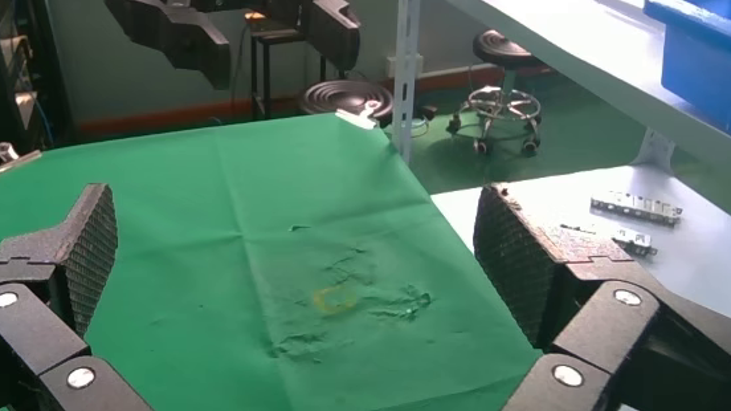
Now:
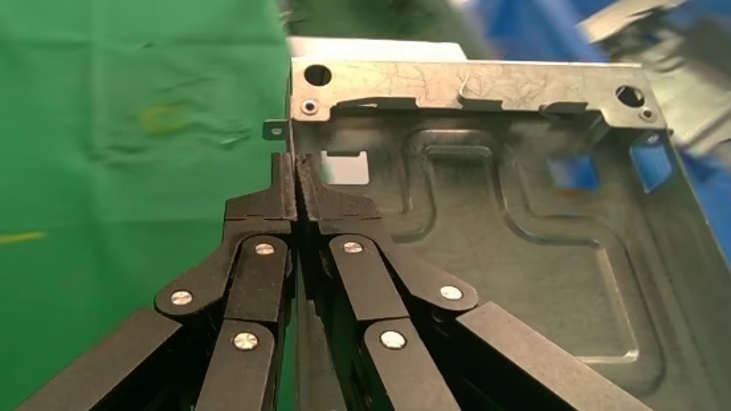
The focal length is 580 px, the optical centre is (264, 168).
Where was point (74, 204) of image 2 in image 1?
[270, 407]
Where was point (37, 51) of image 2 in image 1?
[193, 252]
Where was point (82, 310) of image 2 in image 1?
out of view
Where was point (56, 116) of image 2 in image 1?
[227, 314]
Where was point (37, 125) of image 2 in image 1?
[211, 326]
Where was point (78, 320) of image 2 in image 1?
out of view
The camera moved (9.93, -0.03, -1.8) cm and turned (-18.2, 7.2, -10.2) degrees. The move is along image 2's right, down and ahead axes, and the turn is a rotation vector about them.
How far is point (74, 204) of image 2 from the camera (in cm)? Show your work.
In image 1: (270, 407)
Lens distortion: small
Without the rotation = (270, 407) rotated by (18.2, -7.2, 10.2) degrees = (175, 204)
Shift in x = 175 - 74 = 101 px
Pixels from centre = 175 - 264 = -89 px
Depth = (focal length · move right - pixels from centre · move ahead) / shift = (580 · 9.93 - (-89) · (-1.8)) / 101 = (5759.4 - 160.2) / 101 = 5599.2 / 101 = 55.4 cm
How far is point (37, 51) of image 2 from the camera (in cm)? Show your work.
In image 1: (193, 252)
Lens distortion: small
Without the rotation = (193, 252) rotated by (18.2, -7.2, 10.2) degrees = (119, 45)
Shift in x = 119 - 37 = 82 px
Pixels from centre = 119 - 264 = -145 px
Depth = (focal length · move right - pixels from centre · move ahead) / shift = (580 · 9.93 - (-145) · (-1.8)) / 82 = (5759.4 - 261) / 82 = 5498.4 / 82 = 67.1 cm
